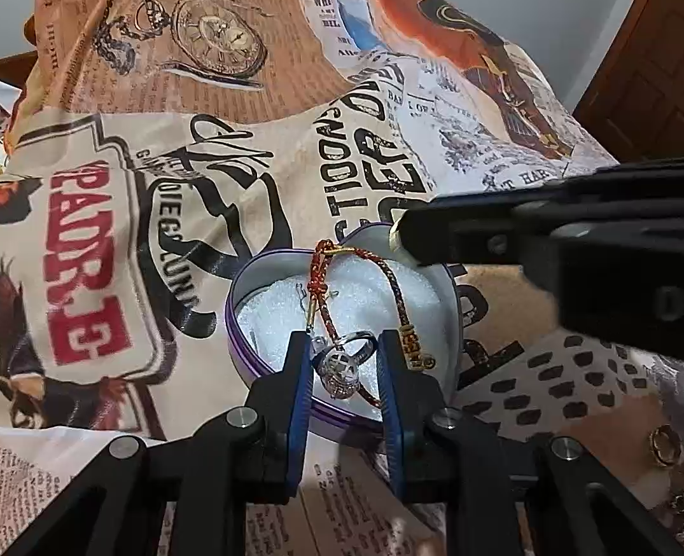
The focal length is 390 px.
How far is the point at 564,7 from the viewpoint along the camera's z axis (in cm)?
127.5

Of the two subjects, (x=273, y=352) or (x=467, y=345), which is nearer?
(x=273, y=352)

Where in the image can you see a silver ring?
(341,367)

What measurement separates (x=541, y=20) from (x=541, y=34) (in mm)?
82

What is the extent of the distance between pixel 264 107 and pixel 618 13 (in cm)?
211.2

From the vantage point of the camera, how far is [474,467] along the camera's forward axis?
0.215 feet

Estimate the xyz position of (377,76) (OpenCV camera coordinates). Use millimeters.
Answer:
(31, -178, 313)

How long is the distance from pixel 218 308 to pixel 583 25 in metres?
2.165

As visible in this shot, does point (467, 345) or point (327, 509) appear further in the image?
point (467, 345)

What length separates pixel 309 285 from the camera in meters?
0.157

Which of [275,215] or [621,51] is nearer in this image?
[275,215]

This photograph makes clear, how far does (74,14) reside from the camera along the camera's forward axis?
0.268 m

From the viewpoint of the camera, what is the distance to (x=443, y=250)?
0.111 meters

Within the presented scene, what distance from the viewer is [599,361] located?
0.149 meters

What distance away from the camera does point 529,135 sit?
1.289ft

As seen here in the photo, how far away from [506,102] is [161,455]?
1.750 feet

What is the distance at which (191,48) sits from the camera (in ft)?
1.128

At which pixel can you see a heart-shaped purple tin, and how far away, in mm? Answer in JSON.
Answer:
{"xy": [243, 345], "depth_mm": 144}

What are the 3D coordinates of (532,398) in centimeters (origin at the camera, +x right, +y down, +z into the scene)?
(8.0, 5.3, 14.7)

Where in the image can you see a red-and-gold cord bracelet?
[319, 273]

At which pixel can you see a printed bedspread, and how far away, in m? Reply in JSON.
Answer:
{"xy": [92, 215], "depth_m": 0.165}
